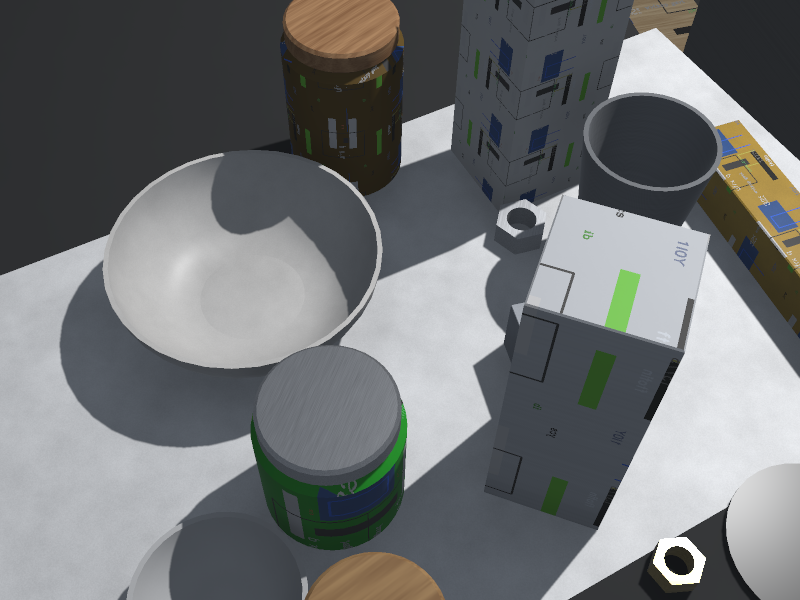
From where the picture was taken, the jar at (330, 446) is about 45.5 cm away.
The depth of the spot at pixel (678, 10) exceeds that of the bowl at (242, 261) by 142.2 cm.
Out of the nut at (520, 216) and the spot at pixel (337, 532), the one further from the camera is the nut at (520, 216).
Comparing the spot at pixel (574, 24) with the spot at pixel (417, 263), the nearer to the camera is the spot at pixel (574, 24).
From the lens, the spot at pixel (322, 312) is about 61.0 cm away.
